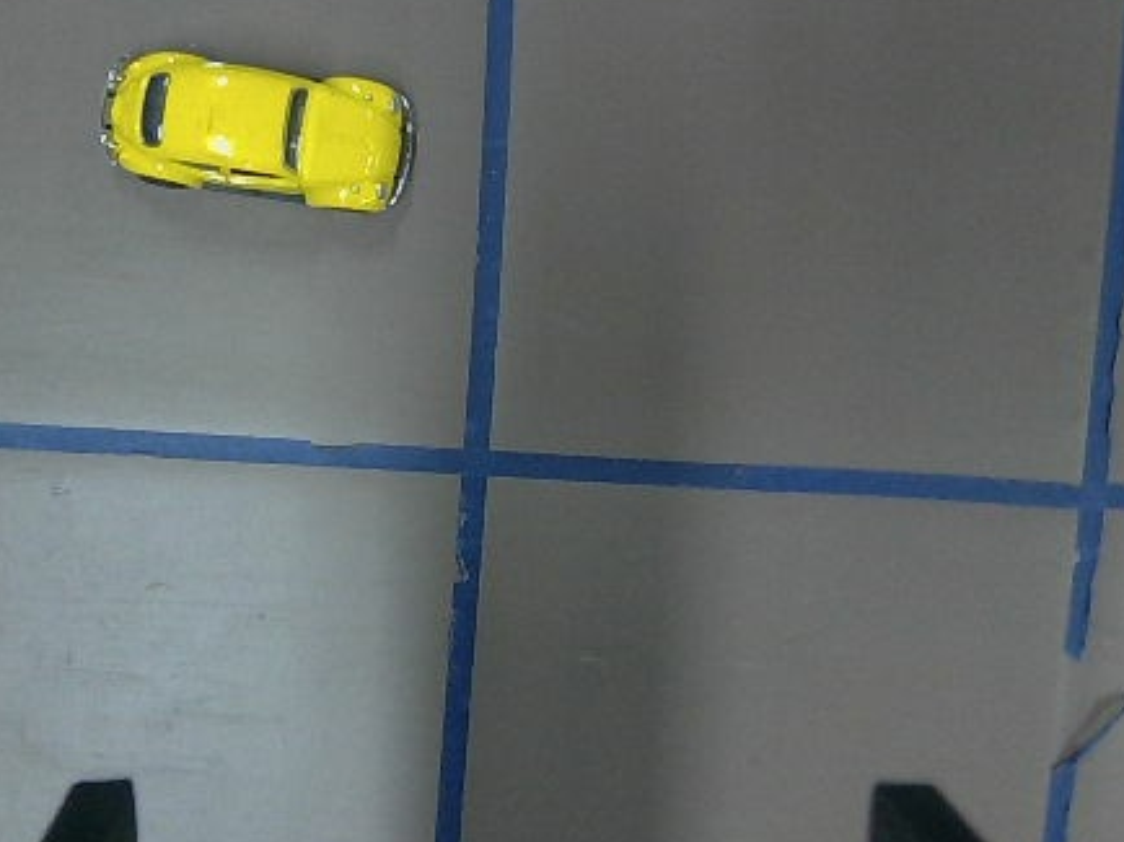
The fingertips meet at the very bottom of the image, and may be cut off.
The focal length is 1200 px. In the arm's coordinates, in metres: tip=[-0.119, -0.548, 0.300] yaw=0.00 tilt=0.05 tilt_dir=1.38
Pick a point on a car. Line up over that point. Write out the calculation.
Car: at (195, 123)
Going straight down, the gripper lands at: (425, 484)
Offset right in the picture ≈ -0.082 m
Offset up in the picture ≈ 0.135 m
Picture right, in the arm's axes = (cos(yaw), sin(yaw)) = (cos(0.00), sin(0.00)) = (1.000, 0.000)
Picture up, in the arm's axes = (-sin(yaw), cos(yaw)) = (0.000, 1.000)
Move = offset right × picture right + offset up × picture up = -0.082 × (1.000, 0.000) + 0.135 × (0.000, 1.000) = (-0.082, 0.135) m
New position = tip + move = (-0.119, -0.548) + (-0.082, 0.135) = (-0.201, -0.413) m
Length of the move = √((-0.082)² + 0.135²) = 0.158 m
Lined up before moving (within 0.02 m)? 0.158 ≥ 0.02, so no
